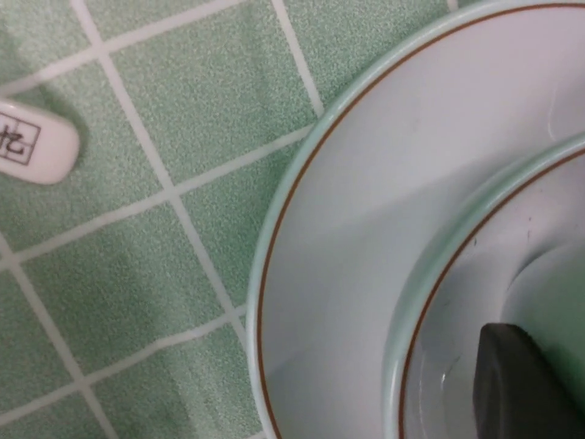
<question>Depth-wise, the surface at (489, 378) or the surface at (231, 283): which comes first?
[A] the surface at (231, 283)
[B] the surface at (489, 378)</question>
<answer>B</answer>
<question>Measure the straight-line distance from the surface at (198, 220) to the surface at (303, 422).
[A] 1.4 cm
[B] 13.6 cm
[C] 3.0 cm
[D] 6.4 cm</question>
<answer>D</answer>
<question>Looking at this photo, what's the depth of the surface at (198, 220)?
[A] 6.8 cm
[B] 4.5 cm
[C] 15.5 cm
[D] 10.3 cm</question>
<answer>C</answer>
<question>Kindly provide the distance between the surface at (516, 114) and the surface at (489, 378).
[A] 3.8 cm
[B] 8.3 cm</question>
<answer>B</answer>
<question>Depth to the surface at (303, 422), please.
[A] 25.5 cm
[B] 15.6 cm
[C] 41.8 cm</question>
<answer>B</answer>
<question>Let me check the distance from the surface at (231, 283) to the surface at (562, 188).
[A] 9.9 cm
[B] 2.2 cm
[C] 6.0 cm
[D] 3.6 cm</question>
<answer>A</answer>
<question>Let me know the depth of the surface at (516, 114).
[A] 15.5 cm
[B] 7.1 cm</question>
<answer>A</answer>
